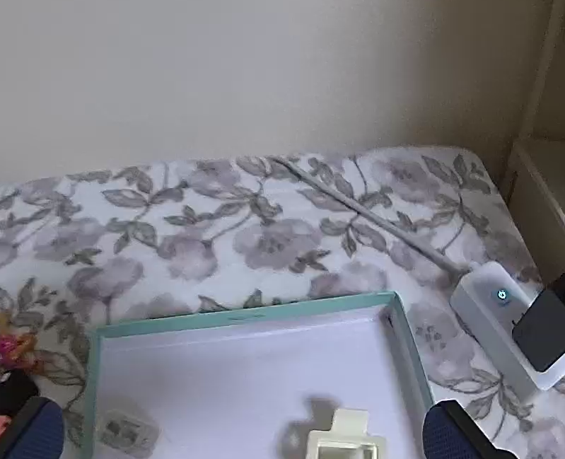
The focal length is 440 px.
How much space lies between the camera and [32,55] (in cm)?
39.1

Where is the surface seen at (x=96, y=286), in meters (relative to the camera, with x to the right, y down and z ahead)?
(-0.167, 0.050, 0.365)

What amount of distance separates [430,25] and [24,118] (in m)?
0.47

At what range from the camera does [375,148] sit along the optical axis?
51.9 cm

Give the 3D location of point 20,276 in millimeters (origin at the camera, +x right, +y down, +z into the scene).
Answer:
(-258, 42, 374)

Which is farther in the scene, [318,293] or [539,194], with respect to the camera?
[539,194]

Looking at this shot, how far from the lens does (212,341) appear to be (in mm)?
324

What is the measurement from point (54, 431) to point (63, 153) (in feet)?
1.51

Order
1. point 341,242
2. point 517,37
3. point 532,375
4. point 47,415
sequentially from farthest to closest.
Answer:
point 517,37 → point 341,242 → point 532,375 → point 47,415

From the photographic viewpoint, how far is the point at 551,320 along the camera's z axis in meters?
0.25

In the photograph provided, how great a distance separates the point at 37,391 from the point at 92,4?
0.37 m

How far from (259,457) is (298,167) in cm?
29.3

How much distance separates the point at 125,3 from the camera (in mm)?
377

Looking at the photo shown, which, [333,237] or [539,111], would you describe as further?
[539,111]

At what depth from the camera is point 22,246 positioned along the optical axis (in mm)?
402

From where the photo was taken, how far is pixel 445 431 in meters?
0.09

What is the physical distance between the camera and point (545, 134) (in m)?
0.51

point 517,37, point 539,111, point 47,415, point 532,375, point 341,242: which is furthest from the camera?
point 539,111

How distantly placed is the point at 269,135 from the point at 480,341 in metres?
0.32

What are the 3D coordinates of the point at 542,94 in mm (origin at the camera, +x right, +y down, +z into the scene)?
(323, -173, 453)

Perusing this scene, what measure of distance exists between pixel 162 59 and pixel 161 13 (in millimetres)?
52

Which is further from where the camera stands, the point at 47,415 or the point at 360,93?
the point at 360,93

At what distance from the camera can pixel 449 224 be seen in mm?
416
